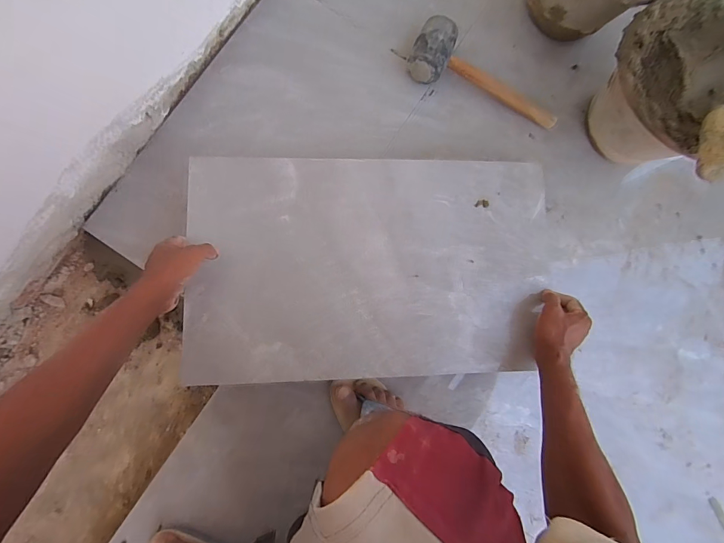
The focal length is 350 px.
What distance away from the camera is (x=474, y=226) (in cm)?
58.6

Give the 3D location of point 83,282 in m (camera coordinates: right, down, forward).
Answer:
(-0.517, 0.020, 0.633)

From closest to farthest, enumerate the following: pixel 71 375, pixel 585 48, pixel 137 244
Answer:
1. pixel 71 375
2. pixel 137 244
3. pixel 585 48

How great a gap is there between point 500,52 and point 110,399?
991mm

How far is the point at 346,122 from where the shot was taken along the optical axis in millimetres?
649

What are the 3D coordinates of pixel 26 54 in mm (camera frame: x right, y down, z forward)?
(-389, -252, 392)

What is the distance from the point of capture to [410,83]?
657 mm

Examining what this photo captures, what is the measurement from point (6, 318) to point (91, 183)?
27.3cm

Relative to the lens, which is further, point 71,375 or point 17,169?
point 17,169

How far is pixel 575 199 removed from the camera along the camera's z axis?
65.7 centimetres

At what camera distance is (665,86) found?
1.791ft

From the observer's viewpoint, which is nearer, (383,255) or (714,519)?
(383,255)

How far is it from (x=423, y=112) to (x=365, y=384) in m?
0.517

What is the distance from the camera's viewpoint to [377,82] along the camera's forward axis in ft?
2.147

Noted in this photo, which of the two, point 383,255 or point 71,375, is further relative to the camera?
point 383,255

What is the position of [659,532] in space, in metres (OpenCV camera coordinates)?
(0.523, 0.459, 0.619)

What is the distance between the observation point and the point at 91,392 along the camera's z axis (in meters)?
0.339

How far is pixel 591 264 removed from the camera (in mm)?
650

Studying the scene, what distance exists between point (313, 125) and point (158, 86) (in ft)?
0.849

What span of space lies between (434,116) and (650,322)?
56.0 centimetres

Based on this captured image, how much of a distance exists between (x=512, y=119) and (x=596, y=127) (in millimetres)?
142

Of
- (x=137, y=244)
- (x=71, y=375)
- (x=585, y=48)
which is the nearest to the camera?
(x=71, y=375)

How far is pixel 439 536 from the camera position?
0.184 metres
